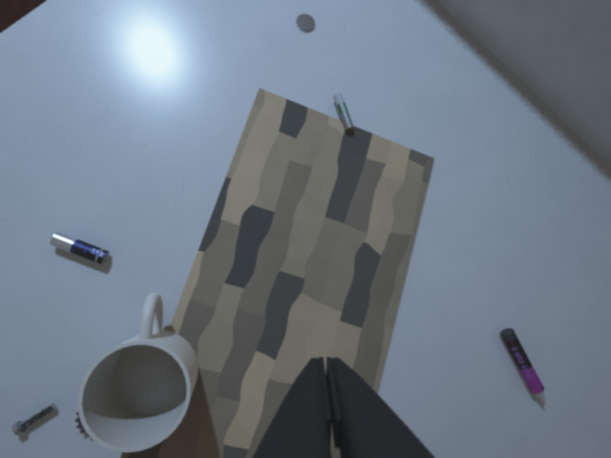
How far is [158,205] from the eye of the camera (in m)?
0.388

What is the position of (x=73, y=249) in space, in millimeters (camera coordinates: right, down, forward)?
(-221, 20, 352)

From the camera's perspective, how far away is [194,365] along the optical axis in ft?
1.104

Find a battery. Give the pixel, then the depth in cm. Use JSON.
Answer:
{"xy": [79, 247], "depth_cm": 35.3}

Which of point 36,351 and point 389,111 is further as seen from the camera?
point 389,111

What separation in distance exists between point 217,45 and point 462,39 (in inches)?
13.01

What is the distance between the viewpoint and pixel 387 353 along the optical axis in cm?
41.1

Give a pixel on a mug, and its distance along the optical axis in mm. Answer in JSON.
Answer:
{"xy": [138, 386], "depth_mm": 351}

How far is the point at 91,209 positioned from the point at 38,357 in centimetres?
14.6

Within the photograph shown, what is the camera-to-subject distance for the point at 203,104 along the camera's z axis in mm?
416

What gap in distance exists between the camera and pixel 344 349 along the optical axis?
40.1 cm

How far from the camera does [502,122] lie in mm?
498

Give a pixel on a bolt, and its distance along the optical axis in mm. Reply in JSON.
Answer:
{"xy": [23, 426], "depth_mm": 326}

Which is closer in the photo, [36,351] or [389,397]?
[36,351]

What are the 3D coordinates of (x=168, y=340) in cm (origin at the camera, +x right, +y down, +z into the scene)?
(-11.9, 9.6, 32.0)

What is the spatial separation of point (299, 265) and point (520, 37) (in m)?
0.407

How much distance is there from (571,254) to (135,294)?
535mm

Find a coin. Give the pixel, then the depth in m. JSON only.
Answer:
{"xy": [305, 22], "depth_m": 0.457}

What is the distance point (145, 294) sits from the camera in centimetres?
37.1

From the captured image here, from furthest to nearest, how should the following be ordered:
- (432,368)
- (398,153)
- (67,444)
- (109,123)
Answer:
(398,153) → (432,368) → (109,123) → (67,444)

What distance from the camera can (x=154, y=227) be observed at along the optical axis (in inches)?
15.09

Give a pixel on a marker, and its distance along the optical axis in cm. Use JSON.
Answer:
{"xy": [523, 364], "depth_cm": 43.1}
